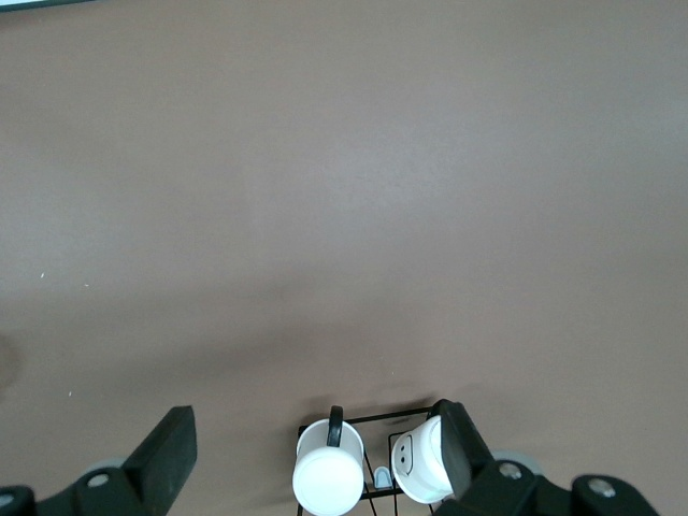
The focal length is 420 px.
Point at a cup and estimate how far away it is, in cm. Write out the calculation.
Position in the image: (328, 470)
Edge pixels: (297, 461), (362, 461)
Apparent span = 362 - 297 = 65 px
True span ≈ 8.0 cm
Distance = focal length × true span / apparent span = 420 × 8.0 / 65 = 51.7 cm
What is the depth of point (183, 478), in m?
0.137
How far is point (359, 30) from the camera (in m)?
0.588
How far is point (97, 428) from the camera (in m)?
0.645
